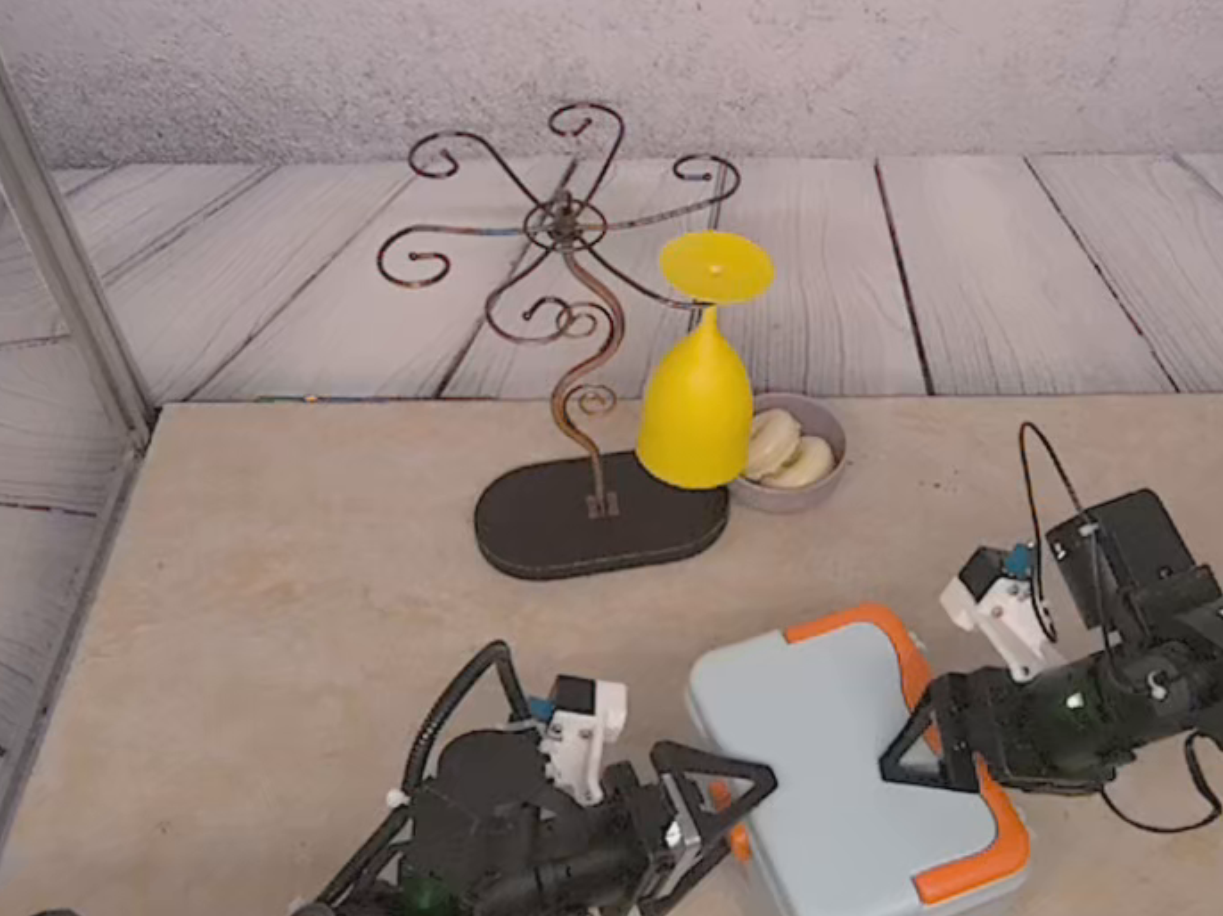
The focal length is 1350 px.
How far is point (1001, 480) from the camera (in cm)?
118.4
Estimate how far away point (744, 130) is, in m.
1.064
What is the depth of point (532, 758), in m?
0.706
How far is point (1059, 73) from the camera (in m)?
1.026
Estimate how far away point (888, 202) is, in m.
1.112
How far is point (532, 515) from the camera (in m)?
1.133
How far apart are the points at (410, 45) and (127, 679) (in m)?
0.540
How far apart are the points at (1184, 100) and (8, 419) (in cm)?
95.1
